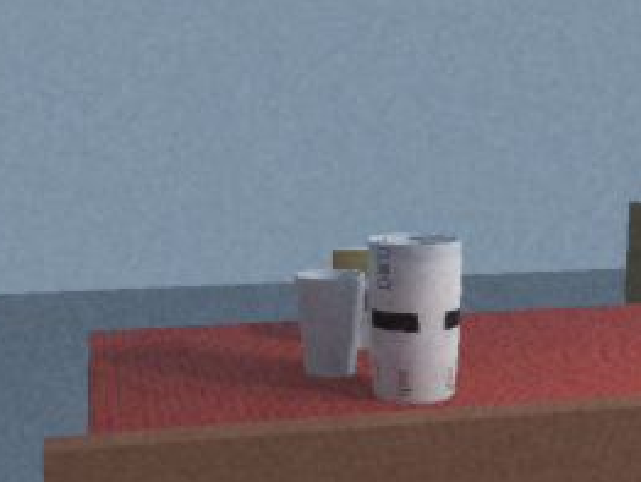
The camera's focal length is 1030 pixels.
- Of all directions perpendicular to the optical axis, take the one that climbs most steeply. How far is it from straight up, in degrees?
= 7
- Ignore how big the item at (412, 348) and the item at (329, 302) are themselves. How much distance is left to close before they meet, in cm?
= 3
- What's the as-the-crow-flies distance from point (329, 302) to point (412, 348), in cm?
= 11
